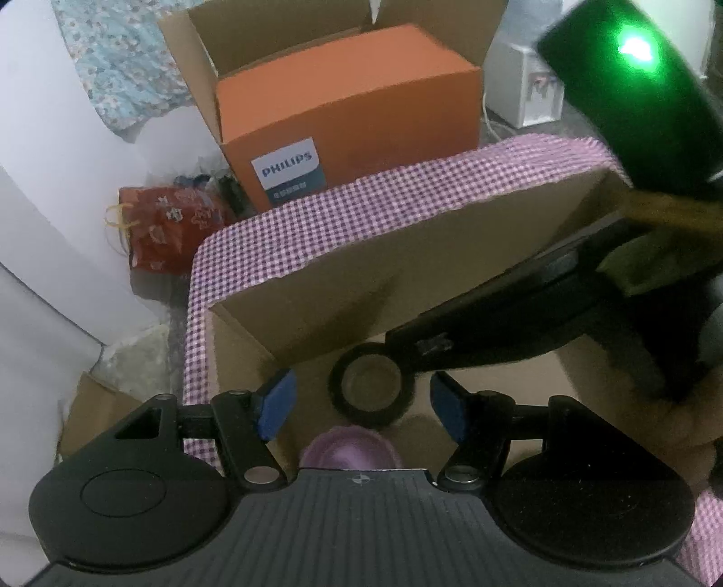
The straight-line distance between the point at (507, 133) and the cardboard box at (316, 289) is 1.222 m.
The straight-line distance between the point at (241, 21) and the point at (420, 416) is 0.807 m.
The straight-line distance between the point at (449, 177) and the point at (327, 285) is 0.223 m.
